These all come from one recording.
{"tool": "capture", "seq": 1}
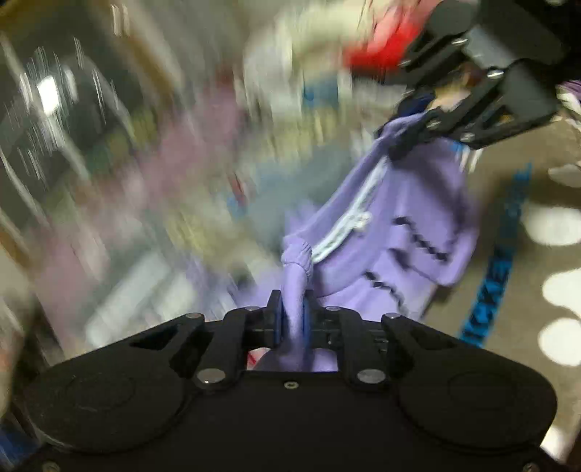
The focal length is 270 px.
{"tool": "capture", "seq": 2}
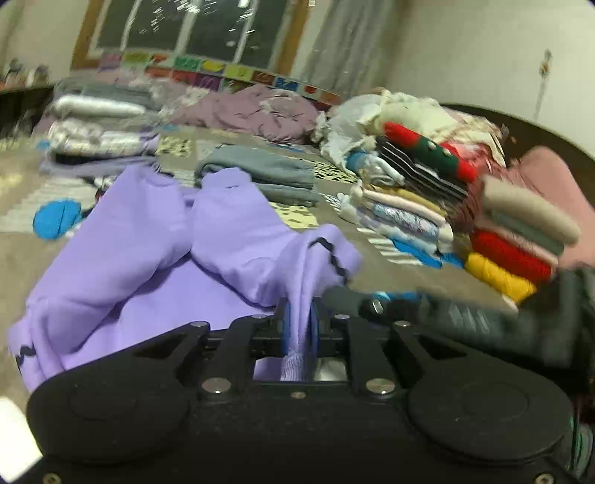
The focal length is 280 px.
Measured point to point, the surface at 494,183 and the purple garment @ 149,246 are 0.557 meters apart.
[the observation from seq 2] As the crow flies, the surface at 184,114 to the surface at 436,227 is 1.278 meters.
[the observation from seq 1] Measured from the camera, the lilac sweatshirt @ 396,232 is 0.210 meters away.
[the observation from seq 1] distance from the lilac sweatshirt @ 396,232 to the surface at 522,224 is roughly 0.137 meters
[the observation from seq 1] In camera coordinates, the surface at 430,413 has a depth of 0.043 meters.
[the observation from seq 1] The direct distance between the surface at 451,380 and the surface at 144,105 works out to 1.501 meters.
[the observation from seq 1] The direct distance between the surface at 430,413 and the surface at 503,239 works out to 0.224 meters.
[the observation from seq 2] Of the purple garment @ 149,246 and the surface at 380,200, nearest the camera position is the purple garment @ 149,246.
